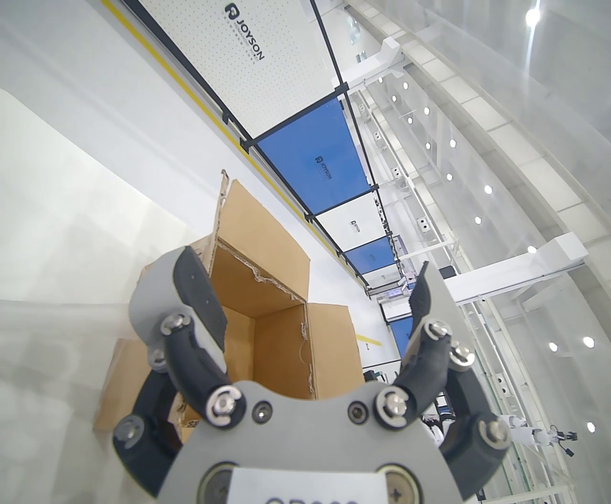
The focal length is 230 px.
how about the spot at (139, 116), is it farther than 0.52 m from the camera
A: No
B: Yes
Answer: B
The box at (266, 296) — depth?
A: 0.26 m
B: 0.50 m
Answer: B
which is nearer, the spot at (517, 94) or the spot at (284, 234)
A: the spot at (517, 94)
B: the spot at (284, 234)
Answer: B
